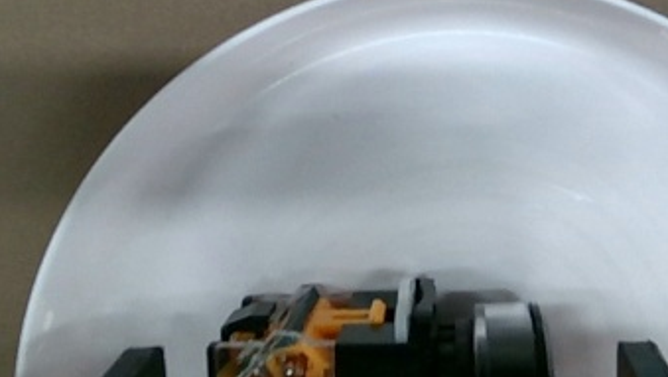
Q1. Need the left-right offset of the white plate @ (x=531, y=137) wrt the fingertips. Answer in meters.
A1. right 0.031

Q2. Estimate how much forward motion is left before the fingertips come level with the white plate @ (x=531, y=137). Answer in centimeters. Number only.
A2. 1.0

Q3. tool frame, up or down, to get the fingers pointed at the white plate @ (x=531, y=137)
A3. up

